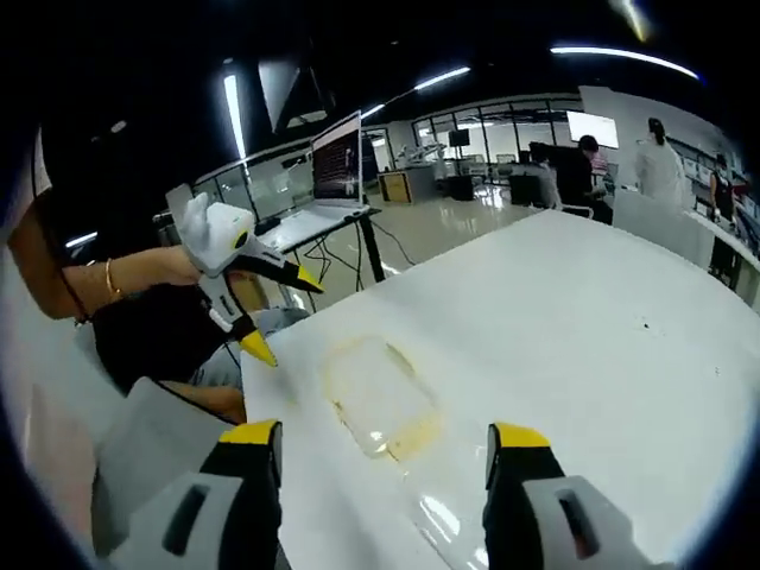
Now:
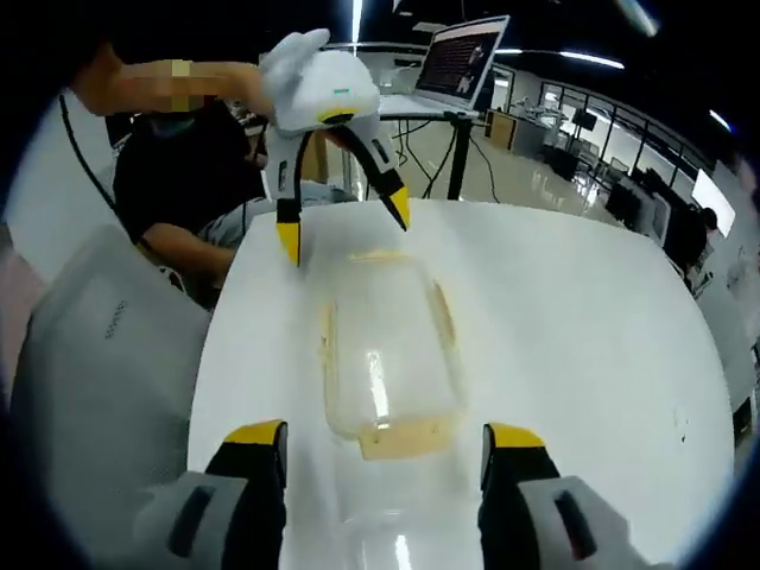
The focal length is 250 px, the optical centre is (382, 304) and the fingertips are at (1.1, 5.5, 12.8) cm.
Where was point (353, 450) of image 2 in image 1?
[387, 459]
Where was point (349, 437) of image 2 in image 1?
[381, 455]
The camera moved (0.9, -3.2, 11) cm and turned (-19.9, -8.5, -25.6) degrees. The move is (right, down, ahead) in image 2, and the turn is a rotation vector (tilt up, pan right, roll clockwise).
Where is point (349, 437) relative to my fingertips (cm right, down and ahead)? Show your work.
In image 1: (381, 455)
Lens distortion: too large to triangulate
Depth by eye ~ 16.2 cm
Right of the camera ~ -2.4 cm
Down from the camera ~ 9.7 cm
From the fingertips = (right, down, depth) - fingertips = (-2.4, 9.7, 16.2) - (1.1, 5.5, 12.8) = (-3.5, 4.2, 3.4) cm
Between the fingers? no
